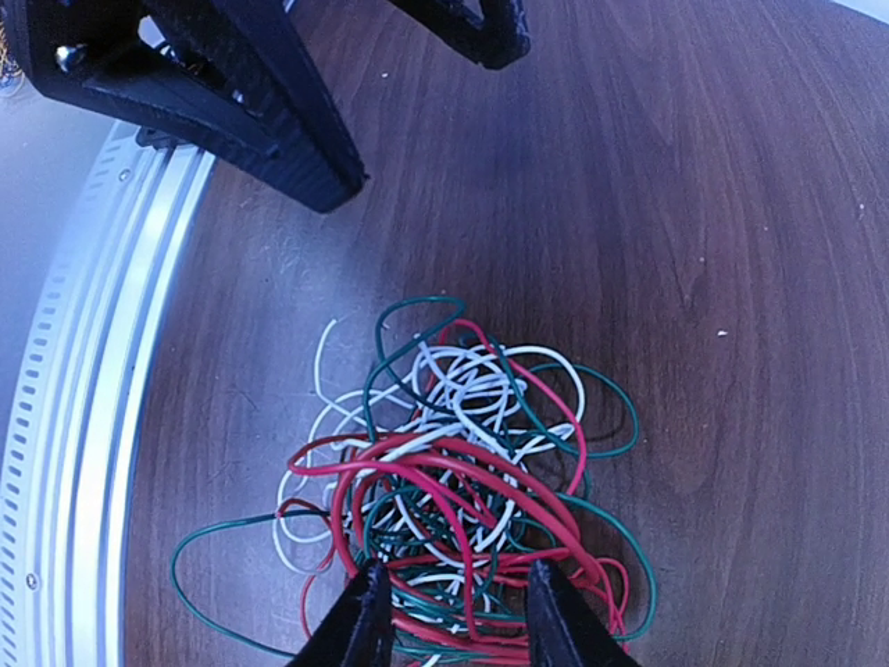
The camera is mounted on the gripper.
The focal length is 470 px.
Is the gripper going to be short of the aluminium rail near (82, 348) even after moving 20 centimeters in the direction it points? no
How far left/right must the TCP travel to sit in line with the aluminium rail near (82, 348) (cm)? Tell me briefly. From here, 22.6 centimeters to the left.
